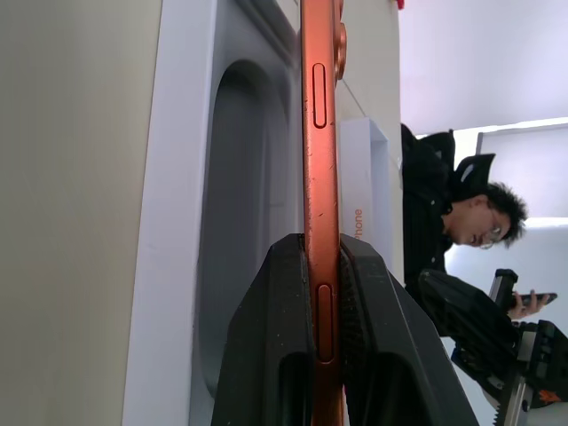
### Estimate how far from the lens the spot at pixel (12, 70) is.
7.8 centimetres

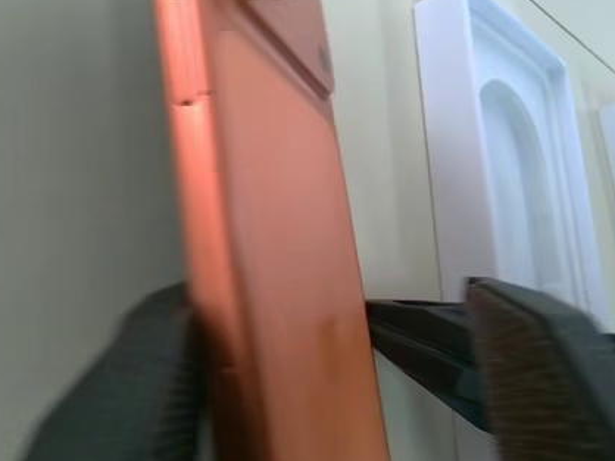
### Estimate how far from the lens the spot at pixel (90, 393) is.
6.8 centimetres

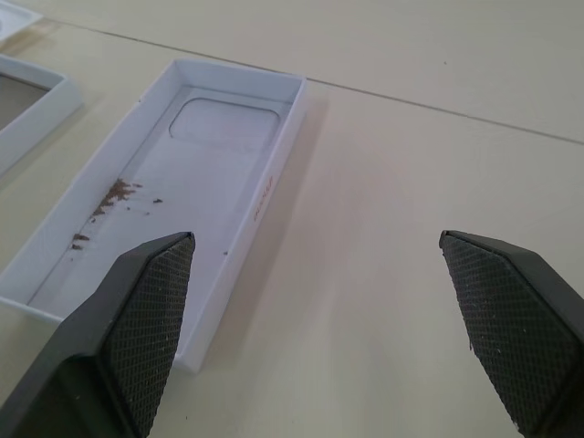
### Estimate how far from the lens the spot at pixel (374, 422) is.
14.9 centimetres

